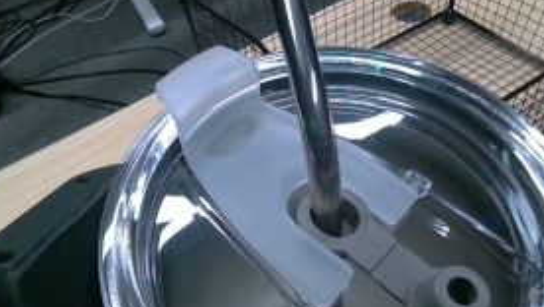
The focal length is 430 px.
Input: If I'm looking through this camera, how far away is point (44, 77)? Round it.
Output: ~1.71 metres
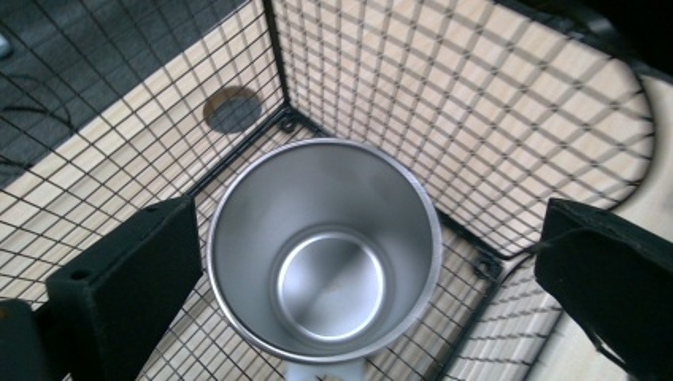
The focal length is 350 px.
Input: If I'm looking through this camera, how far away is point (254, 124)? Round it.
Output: ~0.28 metres
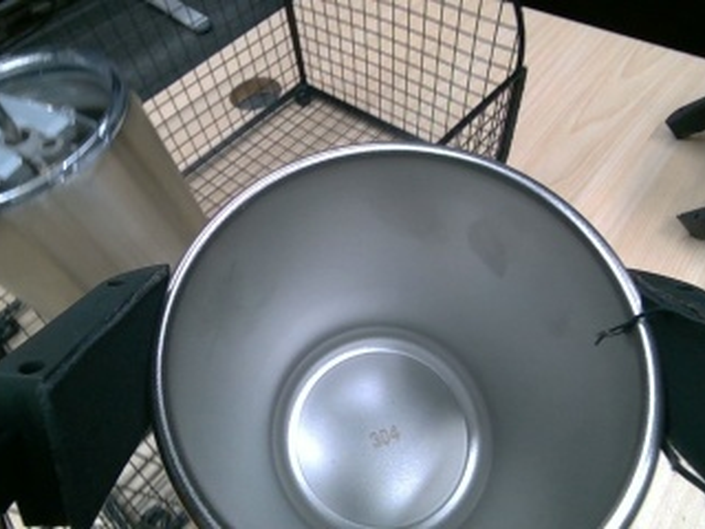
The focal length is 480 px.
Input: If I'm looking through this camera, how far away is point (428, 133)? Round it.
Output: ~0.40 metres
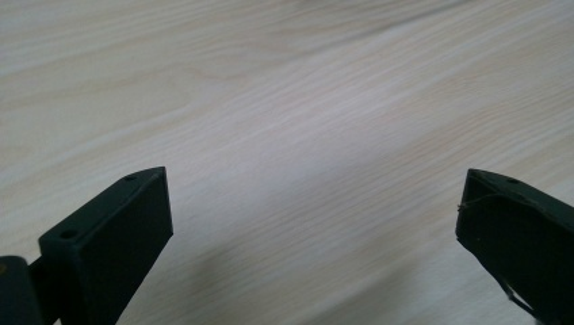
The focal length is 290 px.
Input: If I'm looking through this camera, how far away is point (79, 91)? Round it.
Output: ~0.18 metres
